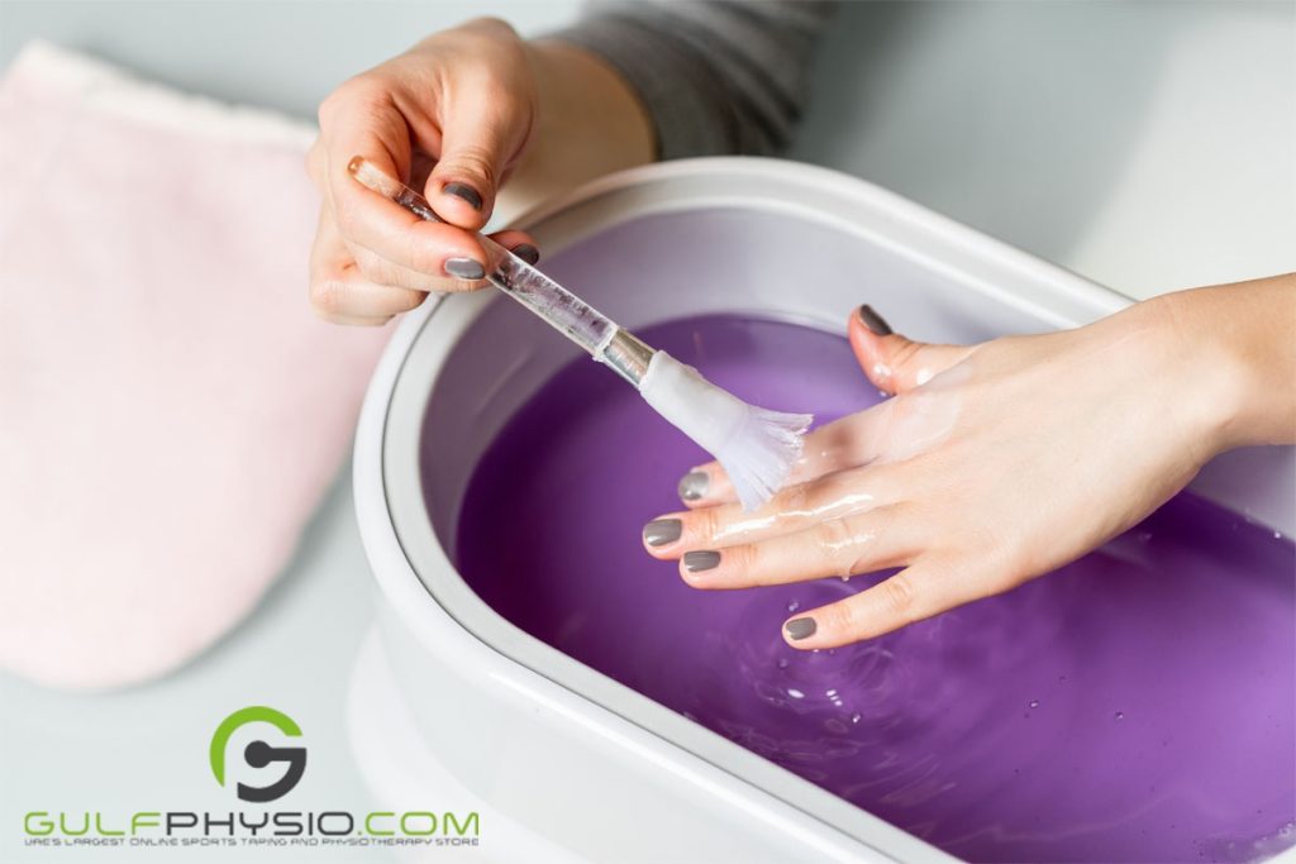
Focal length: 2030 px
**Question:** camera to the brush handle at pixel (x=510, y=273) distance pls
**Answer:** It's 667 millimetres away.

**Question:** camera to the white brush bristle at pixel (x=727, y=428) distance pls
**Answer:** It's 658 millimetres away.

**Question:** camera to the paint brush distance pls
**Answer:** It's 657 millimetres away.

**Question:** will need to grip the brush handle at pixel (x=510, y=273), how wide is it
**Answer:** About 12 millimetres, judging by the image.

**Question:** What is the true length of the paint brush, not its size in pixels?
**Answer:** around 174 millimetres

